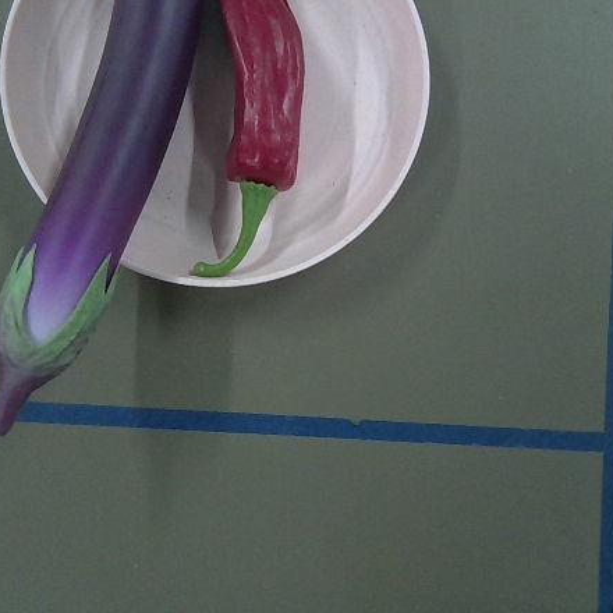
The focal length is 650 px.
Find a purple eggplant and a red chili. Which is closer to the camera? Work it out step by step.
Purple eggplant: at (56, 296), depth ≈ 24.8 cm
Red chili: at (259, 21), depth ≈ 29.5 cm
Depths: 24.8 < 29.5
Answer: purple eggplant
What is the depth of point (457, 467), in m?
0.33
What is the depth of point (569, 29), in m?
0.34
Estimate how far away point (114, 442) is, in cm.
32.0
